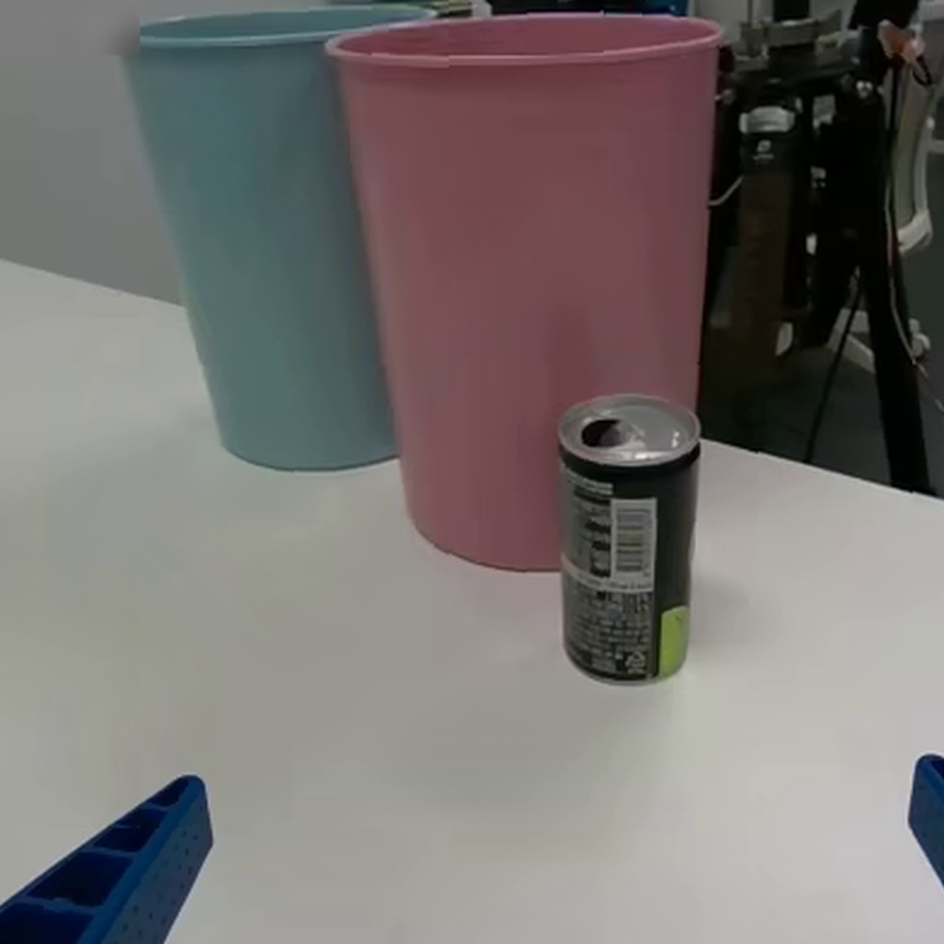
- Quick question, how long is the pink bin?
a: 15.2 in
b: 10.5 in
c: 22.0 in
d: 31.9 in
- b
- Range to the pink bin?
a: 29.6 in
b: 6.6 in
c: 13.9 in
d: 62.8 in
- c
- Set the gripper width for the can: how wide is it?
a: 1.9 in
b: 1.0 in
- a
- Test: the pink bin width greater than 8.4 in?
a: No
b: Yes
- a
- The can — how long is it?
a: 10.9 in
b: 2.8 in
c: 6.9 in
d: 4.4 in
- d
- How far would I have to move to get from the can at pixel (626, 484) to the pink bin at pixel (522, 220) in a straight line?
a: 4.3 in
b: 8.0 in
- a
